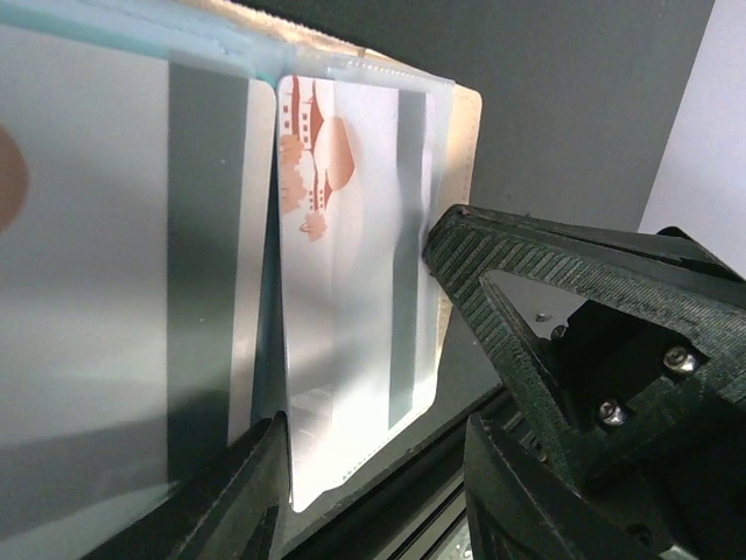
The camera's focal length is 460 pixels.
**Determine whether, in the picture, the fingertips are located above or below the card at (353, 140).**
below

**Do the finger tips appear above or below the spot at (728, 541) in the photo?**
above

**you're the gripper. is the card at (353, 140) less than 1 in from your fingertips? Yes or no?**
no

